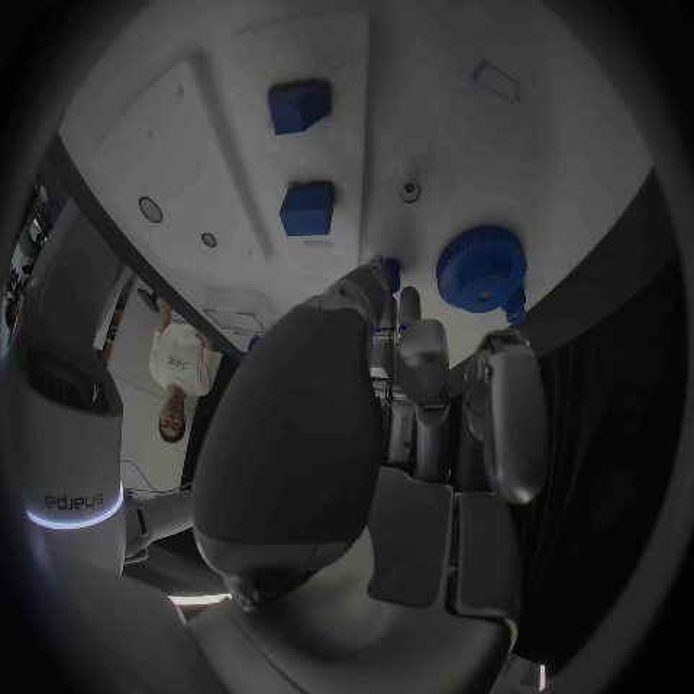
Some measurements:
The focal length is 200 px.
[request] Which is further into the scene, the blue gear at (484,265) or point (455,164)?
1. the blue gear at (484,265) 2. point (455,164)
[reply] 1.
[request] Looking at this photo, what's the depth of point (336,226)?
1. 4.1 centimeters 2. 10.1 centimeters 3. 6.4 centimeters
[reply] 2.
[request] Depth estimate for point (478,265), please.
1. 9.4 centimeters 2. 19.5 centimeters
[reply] 1.
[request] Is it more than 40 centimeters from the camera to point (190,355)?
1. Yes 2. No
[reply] 1.
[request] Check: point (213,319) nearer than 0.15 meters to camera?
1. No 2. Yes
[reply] 1.
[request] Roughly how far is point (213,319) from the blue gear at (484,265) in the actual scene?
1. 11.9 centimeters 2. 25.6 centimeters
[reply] 2.
